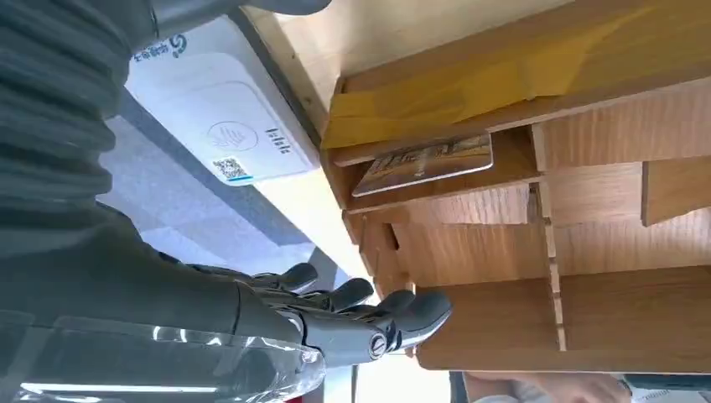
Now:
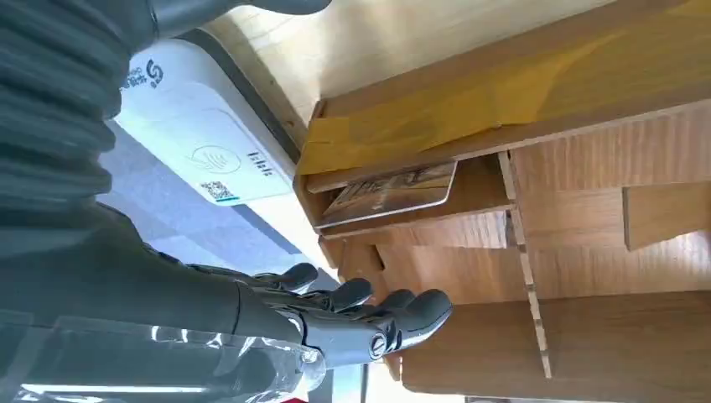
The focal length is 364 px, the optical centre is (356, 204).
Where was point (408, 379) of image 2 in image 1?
[424, 357]
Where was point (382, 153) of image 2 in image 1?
[411, 126]
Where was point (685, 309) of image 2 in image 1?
[693, 283]
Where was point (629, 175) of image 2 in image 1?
[652, 148]
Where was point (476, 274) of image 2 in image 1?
[490, 252]
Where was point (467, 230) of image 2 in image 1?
[488, 206]
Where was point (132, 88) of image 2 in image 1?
[152, 58]
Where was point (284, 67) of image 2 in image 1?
[306, 41]
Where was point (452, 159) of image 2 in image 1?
[485, 131]
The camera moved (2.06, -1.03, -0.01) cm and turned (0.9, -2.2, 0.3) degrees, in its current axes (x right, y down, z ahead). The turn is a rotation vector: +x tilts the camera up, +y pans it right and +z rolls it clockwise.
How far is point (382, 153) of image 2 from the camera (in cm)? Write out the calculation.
Same point in image 1: (411, 126)
Lens distortion: small
Corrected for the turn = (411, 126) rotated by (-0.9, 2.2, -0.3) degrees = (425, 131)
Disparity in x = 425 − 382 = 43 px
Pixels from centre = 425 − 356 = 69 px
Depth = (focal length × move right − pixels from centre × move ahead) ÷ disparity = (364 × 2.06 − 69 × (-0.01)) ÷ 43 = (749.84 − (-0.69)) ÷ 43 = 750.53 ÷ 43 = 17.5 cm
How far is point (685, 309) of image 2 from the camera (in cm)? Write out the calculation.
Same point in image 1: (693, 283)
Lens distortion: small
Corrected for the turn = (693, 283) rotated by (-0.9, 2.2, -0.3) degrees = (722, 290)
Disparity in x = 722 − 685 = 37 px
Pixels from centre = 722 − 356 = 366 px
Depth = (focal length × move right − pixels from centre × move ahead) ÷ disparity = (364 × 2.06 − 366 × (-0.01)) ÷ 37 = (749.84 − (-3.66)) ÷ 37 = 753.5 ÷ 37 = 20.4 cm
